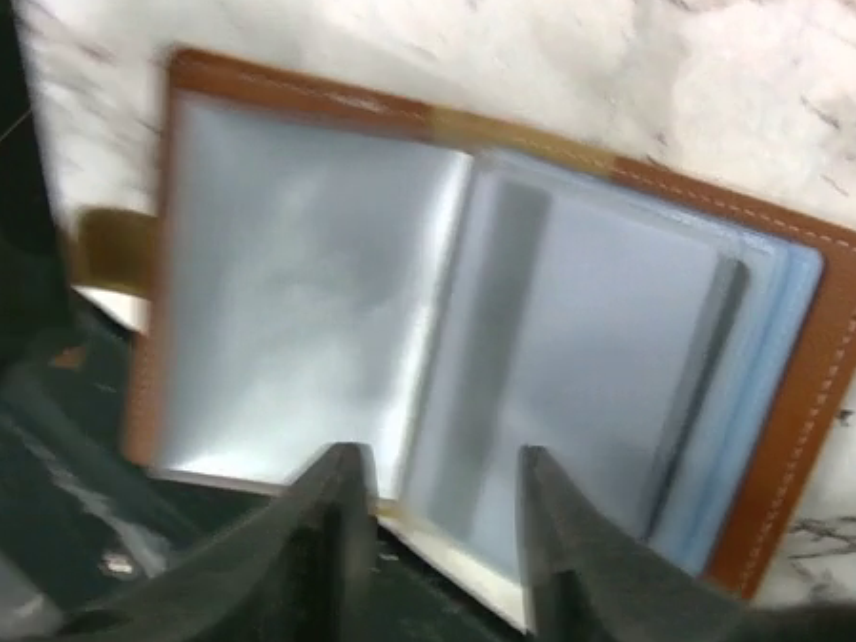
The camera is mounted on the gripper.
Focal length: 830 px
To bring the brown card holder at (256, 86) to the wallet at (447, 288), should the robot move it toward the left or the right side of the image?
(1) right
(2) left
1
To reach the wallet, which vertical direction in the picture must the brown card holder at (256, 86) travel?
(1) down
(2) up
1
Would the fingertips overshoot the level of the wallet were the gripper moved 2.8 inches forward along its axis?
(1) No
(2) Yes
2
